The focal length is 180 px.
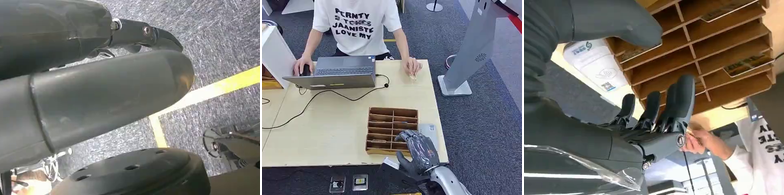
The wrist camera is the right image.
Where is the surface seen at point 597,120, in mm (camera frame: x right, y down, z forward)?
(-592, 248, 1891)

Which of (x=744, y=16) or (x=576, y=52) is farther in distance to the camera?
(x=576, y=52)

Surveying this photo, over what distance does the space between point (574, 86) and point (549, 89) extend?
0.198 metres

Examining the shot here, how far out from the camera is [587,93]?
150.8cm

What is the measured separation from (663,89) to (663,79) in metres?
0.020

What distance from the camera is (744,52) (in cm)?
24.2

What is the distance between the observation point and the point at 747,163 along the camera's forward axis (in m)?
0.769

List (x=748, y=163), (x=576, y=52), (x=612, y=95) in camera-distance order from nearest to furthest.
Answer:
(x=576, y=52) → (x=612, y=95) → (x=748, y=163)

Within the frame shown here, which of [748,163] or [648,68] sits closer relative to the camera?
[648,68]

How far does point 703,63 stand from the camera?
26.1 cm

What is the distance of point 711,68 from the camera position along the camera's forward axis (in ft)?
0.821

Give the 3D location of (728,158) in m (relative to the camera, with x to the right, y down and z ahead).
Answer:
(0.336, 0.278, 0.773)

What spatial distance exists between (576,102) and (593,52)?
1.421m

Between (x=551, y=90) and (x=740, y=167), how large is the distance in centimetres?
142.2

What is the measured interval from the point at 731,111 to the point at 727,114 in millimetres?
19

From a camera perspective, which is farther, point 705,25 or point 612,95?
point 612,95

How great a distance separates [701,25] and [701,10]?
0.073ft

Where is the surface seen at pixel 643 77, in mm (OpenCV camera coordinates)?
(-15, -30, 260)

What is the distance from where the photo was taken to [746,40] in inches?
8.87

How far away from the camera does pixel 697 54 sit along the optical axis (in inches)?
9.58

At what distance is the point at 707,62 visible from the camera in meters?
0.260

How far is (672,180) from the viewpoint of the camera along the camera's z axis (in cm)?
488.9

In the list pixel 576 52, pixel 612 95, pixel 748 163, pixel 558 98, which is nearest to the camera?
pixel 576 52
